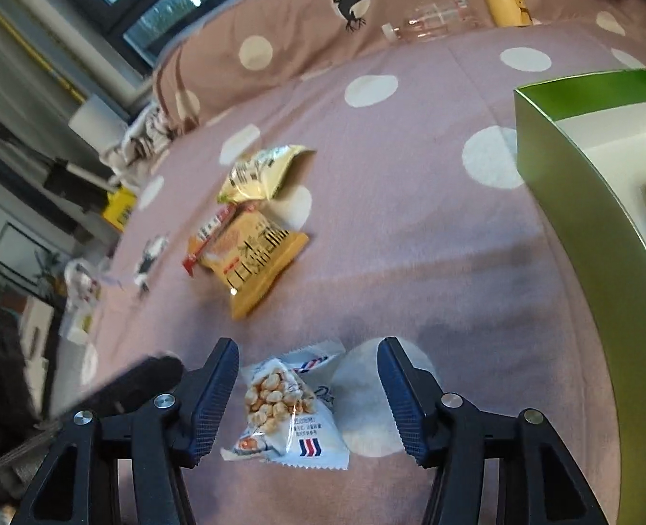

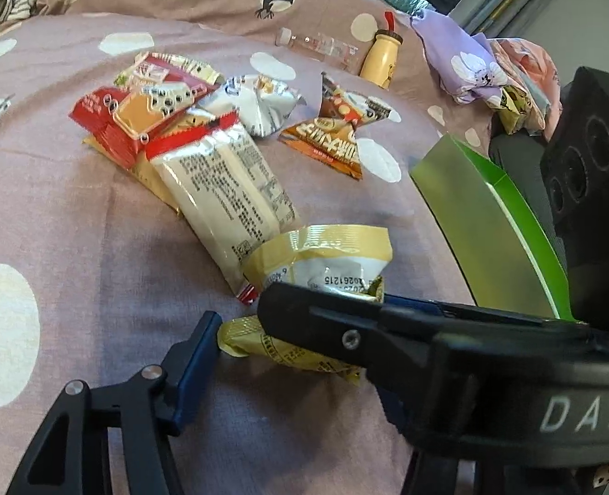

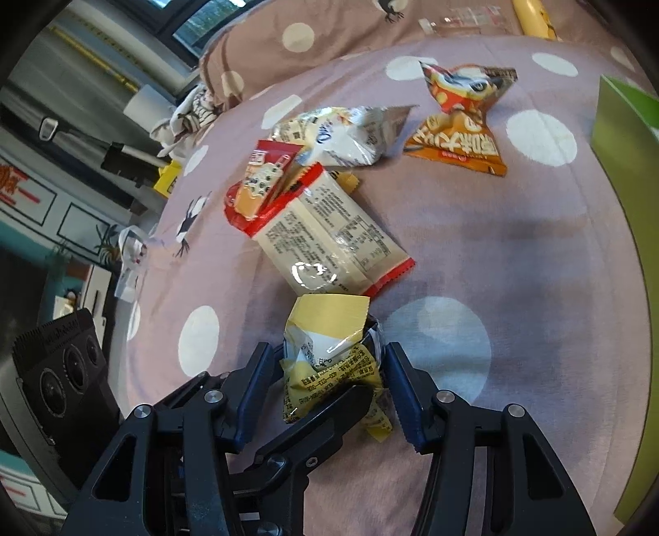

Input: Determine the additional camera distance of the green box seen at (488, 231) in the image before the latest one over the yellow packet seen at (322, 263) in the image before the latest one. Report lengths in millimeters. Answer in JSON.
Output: {"result_mm": 115}
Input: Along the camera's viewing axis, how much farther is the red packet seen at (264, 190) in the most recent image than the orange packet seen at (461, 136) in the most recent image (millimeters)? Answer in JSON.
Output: {"result_mm": 45}
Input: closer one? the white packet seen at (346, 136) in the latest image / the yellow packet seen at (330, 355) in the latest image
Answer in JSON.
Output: {"result": "yellow packet"}
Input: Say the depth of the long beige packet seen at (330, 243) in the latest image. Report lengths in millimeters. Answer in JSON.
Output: {"result_mm": 152}
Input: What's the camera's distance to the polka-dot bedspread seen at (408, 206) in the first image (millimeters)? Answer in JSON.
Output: {"result_mm": 208}
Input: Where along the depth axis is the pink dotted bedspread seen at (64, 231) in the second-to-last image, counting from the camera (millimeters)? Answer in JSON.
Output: {"result_mm": 105}
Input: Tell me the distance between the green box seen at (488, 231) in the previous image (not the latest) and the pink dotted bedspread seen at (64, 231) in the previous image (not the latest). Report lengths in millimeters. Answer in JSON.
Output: {"result_mm": 313}
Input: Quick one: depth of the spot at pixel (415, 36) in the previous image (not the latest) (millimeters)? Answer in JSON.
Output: {"result_mm": 487}
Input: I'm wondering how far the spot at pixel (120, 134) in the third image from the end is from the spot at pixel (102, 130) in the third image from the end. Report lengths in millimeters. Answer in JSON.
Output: {"result_mm": 80}
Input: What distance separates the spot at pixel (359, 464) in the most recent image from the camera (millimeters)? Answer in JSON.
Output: {"result_mm": 113}
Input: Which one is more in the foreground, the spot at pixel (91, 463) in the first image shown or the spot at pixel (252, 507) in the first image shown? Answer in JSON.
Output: {"result": "spot at pixel (91, 463) in the first image shown"}
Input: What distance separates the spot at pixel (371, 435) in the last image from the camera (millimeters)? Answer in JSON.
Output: {"result_mm": 114}
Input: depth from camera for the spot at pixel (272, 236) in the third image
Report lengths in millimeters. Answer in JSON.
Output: {"result_mm": 163}
